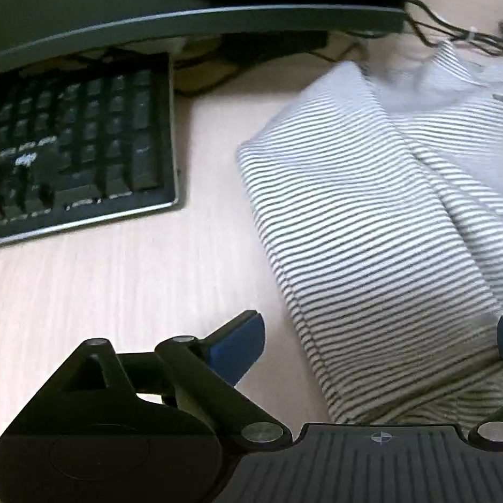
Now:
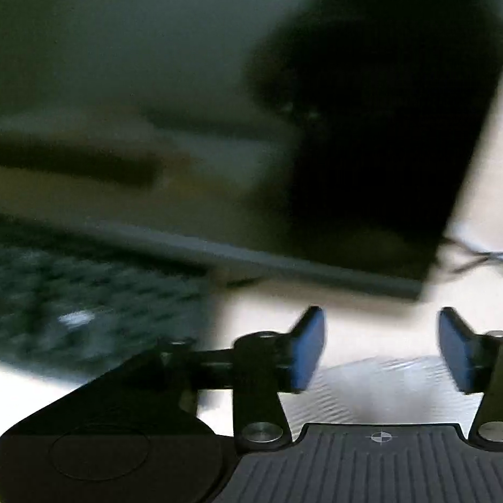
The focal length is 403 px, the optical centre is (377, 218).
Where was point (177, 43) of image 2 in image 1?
out of view
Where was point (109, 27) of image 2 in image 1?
out of view
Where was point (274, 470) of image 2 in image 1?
on the gripper
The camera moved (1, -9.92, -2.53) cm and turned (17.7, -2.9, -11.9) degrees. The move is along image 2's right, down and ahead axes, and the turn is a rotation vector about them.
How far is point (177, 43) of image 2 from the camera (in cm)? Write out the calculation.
Match in image 1: out of view, so can't triangulate
Estimated depth: about 19.6 cm
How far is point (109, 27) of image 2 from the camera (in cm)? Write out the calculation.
Match in image 1: out of view, so can't triangulate
Estimated depth: about 18.2 cm
